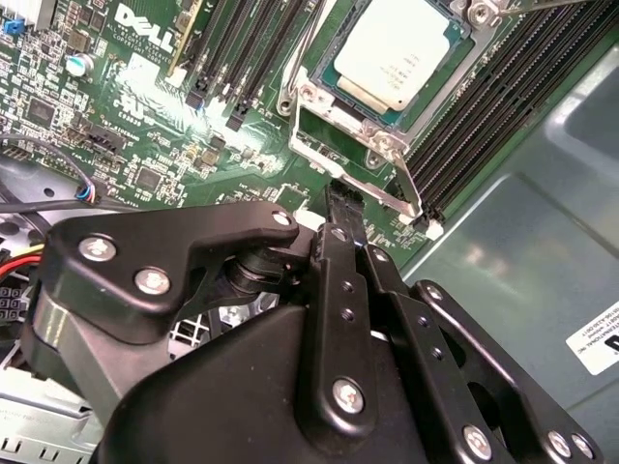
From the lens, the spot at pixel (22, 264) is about 18 cm away.
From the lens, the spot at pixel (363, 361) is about 7 cm away.
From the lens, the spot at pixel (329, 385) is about 6 cm away.
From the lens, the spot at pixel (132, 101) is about 19 cm away.
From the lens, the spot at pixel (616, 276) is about 14 cm away.
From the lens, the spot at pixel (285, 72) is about 18 cm away.
